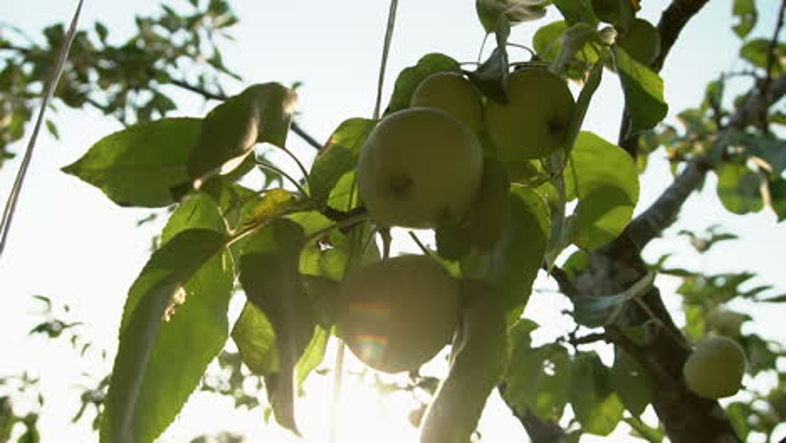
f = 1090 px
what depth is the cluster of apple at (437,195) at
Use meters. 0.51 m
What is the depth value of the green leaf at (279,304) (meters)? 0.52 m
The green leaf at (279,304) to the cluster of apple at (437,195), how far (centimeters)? 9 cm
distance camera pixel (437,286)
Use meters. 0.54 m
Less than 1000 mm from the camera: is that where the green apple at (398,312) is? Yes
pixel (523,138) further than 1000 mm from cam No
